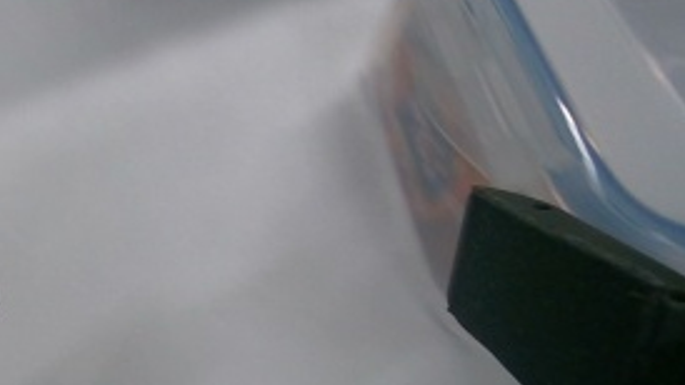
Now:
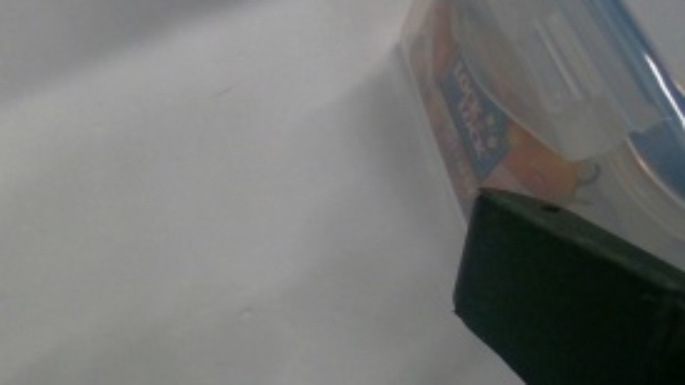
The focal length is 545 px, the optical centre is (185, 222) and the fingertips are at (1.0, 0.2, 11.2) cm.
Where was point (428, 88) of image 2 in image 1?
[388, 116]
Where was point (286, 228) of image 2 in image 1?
[258, 239]
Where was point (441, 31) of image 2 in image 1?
[400, 64]
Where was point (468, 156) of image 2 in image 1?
[421, 177]
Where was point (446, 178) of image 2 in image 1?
[401, 197]
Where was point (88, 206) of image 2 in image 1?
[78, 212]
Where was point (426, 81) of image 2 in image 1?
[386, 109]
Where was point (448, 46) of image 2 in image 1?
[405, 78]
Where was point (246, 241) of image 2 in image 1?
[223, 249]
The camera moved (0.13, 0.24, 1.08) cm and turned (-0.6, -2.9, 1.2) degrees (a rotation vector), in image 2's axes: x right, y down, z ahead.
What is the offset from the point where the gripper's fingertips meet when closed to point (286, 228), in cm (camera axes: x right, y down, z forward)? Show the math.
In image 1: (258, 239)
Lens distortion: small
With the camera's turn undone = (258, 239) rotated by (0.6, 2.9, -1.2) degrees = (287, 232)
Disparity in y = 232 - 228 = 4 px, too small to triangulate
Estimated depth ≈ 14.8 cm
Right of the camera = (x - centre x) · depth / focal length = (286 - 185) · 14.8 / 545 = 2.7 cm
Down from the camera = (y - centre y) · depth / focal length = (228 - 222) · 14.8 / 545 = 0.2 cm
From the fingertips = (right, down, depth) - fingertips = (2.7, 0.2, 14.8) - (1.0, 0.2, 11.2) = (1.7, 0.0, 3.6) cm
Is that point where the fingertips would close? no
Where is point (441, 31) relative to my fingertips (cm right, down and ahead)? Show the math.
In image 1: (400, 64)
Lens distortion: small, but there's too little parallax to triangulate reliably
Estimated depth ≈ 15.0 cm
Right of the camera = (x - centre x) · depth / focal length = (441 - 185) · 15.0 / 545 = 7.0 cm
Down from the camera = (y - centre y) · depth / focal length = (31 - 222) · 15.0 / 545 = -5.3 cm
From the fingertips = (right, down, depth) - fingertips = (7.0, -5.3, 15.0) - (1.0, 0.2, 11.2) = (6.0, -5.5, 3.8) cm
Is that point where the fingertips would close? no
